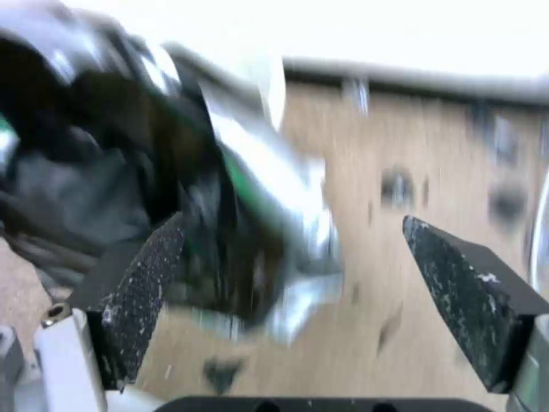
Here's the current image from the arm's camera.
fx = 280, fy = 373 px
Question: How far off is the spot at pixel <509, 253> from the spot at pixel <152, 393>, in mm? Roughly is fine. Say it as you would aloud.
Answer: Six hundred thirty-eight millimetres

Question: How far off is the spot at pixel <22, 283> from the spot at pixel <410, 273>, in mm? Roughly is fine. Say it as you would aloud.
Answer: Seven hundred seventy-two millimetres

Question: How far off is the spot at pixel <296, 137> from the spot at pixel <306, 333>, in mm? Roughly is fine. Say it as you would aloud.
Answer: Three hundred twenty-five millimetres

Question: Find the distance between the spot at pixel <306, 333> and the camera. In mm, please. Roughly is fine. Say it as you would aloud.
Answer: Four hundred seventy-three millimetres

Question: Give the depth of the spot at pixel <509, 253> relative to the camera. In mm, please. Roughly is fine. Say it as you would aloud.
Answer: Four hundred seventy-nine millimetres

